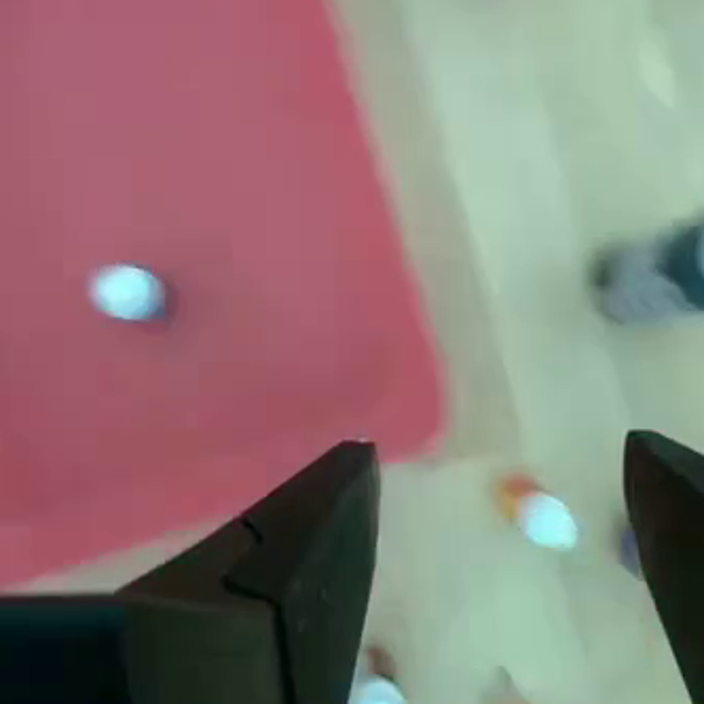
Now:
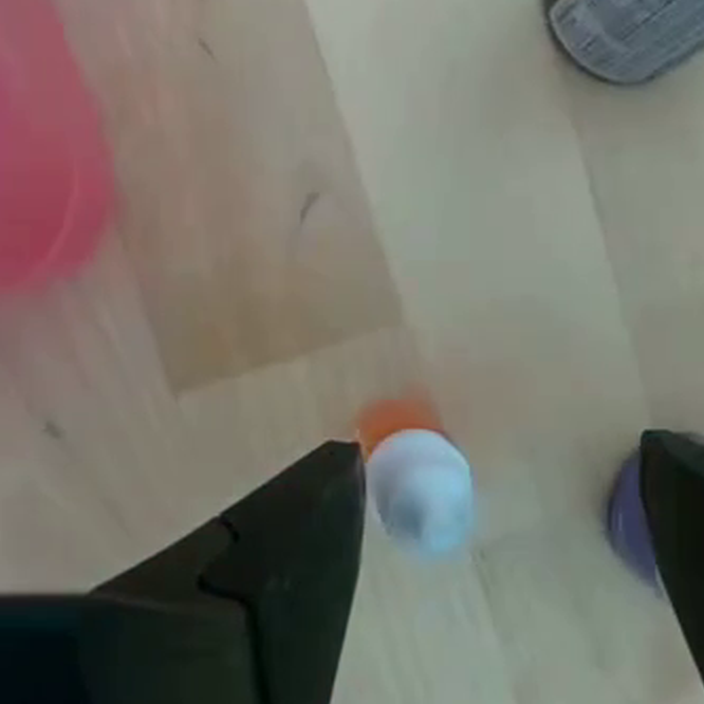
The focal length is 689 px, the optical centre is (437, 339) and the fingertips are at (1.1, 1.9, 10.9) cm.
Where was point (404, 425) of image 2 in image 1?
[529, 490]
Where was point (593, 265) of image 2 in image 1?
[616, 410]
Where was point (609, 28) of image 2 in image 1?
[625, 308]
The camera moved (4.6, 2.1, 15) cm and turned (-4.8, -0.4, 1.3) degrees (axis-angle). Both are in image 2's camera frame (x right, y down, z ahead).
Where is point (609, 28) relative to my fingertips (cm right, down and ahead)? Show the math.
Same point in image 1: (625, 308)
Lens distortion: small
With the camera's turn undone = (625, 308) rotated by (4.8, 0.4, -1.3) degrees = (630, 245)
Shift in y = 245 - 28 = 217 px
Pixels from centre = 245 - 339 = -94 px
Depth = (focal length * move down - pixels from centre * move ahead) / shift = (689 * 2.1 - (-94) * 15) / 217 = (1446.9 - (-1410)) / 217 = 2856.9 / 217 = 13.2 cm
Right of the camera = (x - centre x) * depth / focal length = (609 - 437) * 13.2 / 689 = 3.3 cm
Down from the camera = (y - centre y) * depth / focal length = (28 - 339) * 13.2 / 689 = -6.0 cm
Offset = (right, down, depth) - fingertips = (3.3, -6.0, 13.2) - (1.1, 1.9, 10.9) = (2.2, -7.9, 2.3) cm
If I closed now, would that point be between the fingertips? no
